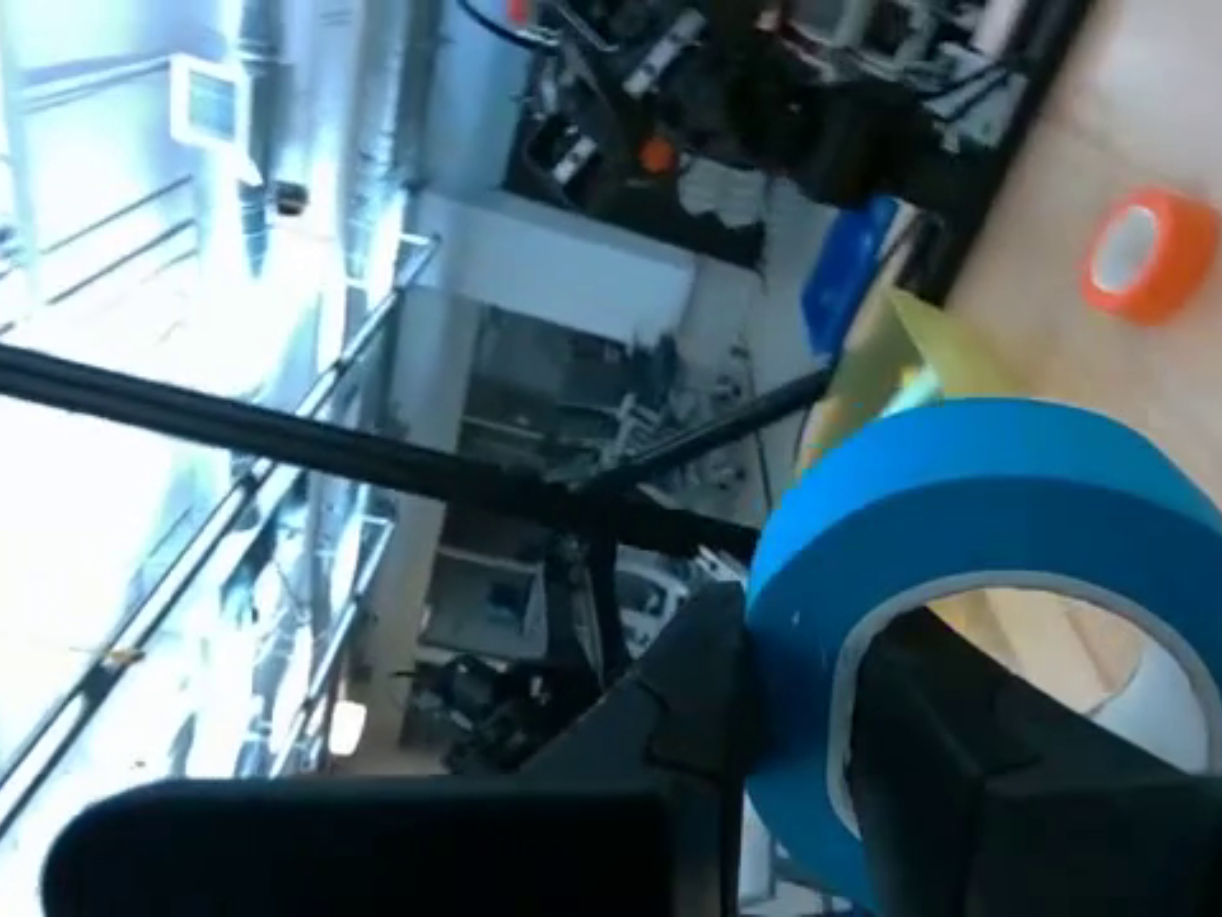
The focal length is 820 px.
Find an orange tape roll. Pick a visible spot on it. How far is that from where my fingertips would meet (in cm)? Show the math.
Where the fingertips would meet: at (778, 606), depth: about 10.9 cm
Orange tape roll: at (1149, 255), depth: about 38.8 cm
Forward = object depth - fingertip depth = 38.8 - 10.9 = 27.9 cm
Right of the fingertips: about 20.5 cm
Down from the fingertips: about -11.9 cm
Straight-line distance = sqrt(forward^2 + right^2 + down^2) = sqrt(27.9^2 + 20.5^2 + (-11.9)^2) = 36.6 cm
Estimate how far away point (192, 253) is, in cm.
385.6
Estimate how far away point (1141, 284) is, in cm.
38.4
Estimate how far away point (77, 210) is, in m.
3.10
